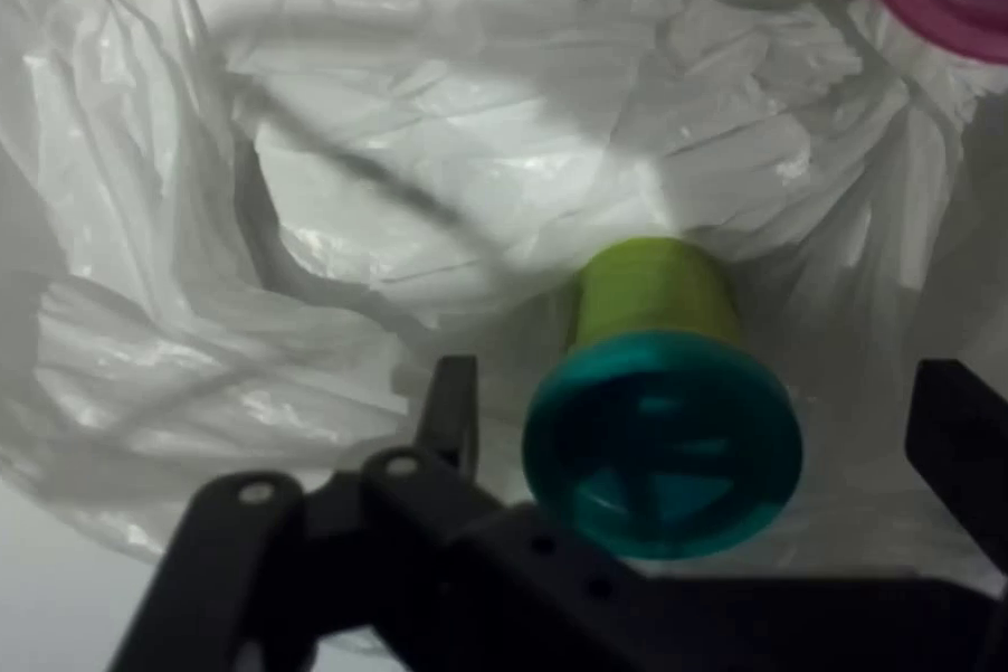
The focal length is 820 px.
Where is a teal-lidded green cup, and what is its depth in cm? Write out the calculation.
Position in the image: (663, 425)
Opposite edges: (526, 476), (748, 354)
Size in the image = √((748 - 526)² + (476 - 354)²) = 253 px
Real size ≈ 4.6 cm
Depth = focal length · real size / size in the image = 820 · 4.6 / 253 = 14.9 cm
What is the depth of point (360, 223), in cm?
18.5
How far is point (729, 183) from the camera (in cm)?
17.3
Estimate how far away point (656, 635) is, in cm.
7.6
